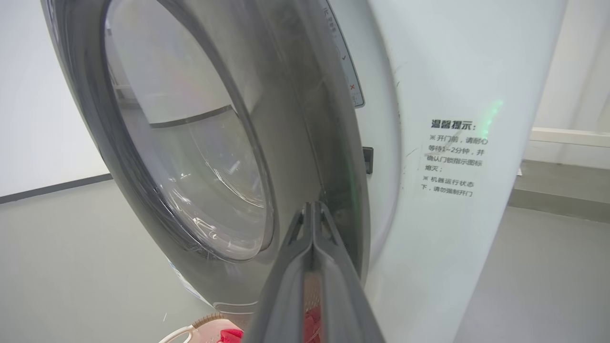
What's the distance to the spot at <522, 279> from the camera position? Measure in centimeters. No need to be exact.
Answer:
57 cm
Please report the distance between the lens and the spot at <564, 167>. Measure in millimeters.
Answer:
811 mm
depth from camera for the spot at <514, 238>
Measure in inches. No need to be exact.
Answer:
27 in
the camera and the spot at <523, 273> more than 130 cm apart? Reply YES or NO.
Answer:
NO
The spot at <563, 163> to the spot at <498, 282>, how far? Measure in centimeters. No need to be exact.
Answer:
64 cm
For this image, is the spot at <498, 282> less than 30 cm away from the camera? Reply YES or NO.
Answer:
NO
